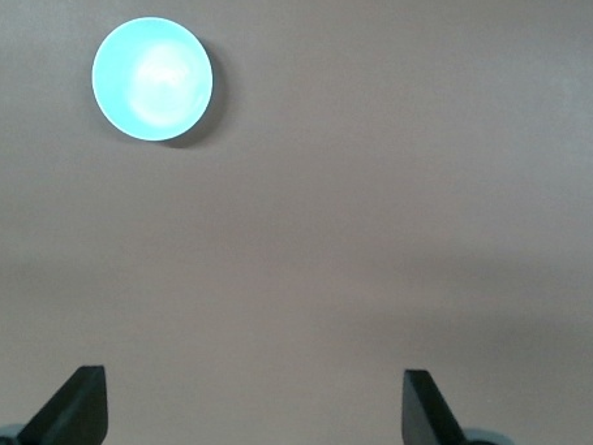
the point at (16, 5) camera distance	0.521 m
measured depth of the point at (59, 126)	0.544 m
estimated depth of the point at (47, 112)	0.541 m
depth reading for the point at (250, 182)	0.552 m
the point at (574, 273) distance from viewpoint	0.565 m
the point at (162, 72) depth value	0.524 m
